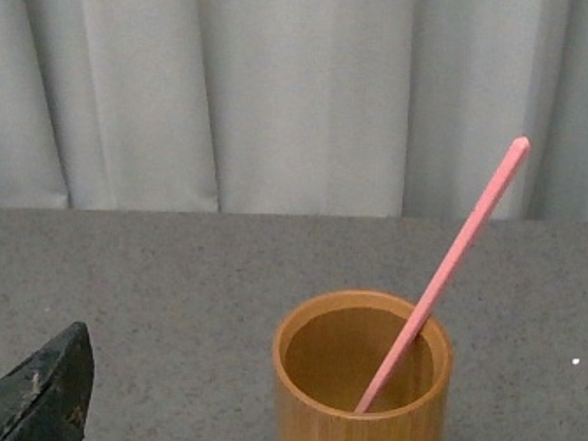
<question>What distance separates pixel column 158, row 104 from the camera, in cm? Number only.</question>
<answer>58.4</answer>
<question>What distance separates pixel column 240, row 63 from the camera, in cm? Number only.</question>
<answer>59.0</answer>
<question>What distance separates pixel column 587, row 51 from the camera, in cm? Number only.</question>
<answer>60.0</answer>
